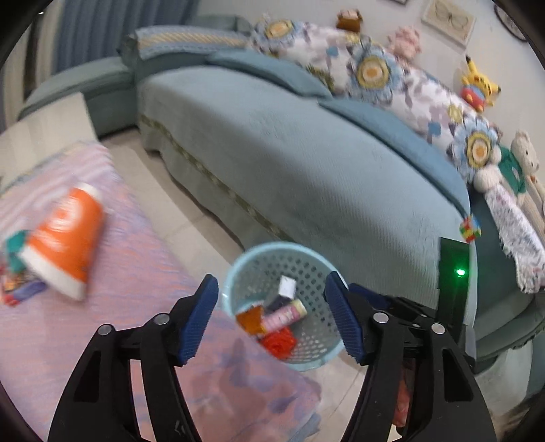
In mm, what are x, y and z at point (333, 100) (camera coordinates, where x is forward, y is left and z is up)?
(660, -230, 465)

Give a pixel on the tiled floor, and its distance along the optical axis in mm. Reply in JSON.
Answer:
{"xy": [190, 218], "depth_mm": 745}

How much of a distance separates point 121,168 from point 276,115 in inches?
31.31

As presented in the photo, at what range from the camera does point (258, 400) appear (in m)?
0.139

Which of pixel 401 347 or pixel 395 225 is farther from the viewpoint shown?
pixel 395 225

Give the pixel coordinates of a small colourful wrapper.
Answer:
[16,282]

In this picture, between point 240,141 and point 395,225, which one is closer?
point 395,225

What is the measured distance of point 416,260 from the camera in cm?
34.7

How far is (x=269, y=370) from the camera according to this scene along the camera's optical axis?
0.166 metres

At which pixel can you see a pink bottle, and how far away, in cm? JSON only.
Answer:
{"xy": [284, 314], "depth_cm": 49.7}

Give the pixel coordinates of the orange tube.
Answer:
[65,238]

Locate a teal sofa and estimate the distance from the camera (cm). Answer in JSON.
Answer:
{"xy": [306, 163], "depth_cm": 42.5}

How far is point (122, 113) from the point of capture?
85.0 cm

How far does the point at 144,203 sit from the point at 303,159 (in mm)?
648

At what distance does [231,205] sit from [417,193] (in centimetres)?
53.8

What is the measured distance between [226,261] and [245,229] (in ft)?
0.443

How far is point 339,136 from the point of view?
1.723ft

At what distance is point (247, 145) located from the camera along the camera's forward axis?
1.559 ft

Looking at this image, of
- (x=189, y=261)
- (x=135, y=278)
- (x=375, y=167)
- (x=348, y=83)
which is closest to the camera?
(x=135, y=278)

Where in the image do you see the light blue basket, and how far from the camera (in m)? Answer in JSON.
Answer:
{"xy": [234, 271], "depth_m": 0.382}

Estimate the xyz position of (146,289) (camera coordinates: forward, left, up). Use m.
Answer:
(0.177, 0.127, -0.065)

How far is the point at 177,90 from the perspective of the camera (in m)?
0.563

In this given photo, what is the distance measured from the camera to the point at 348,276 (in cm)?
47.7
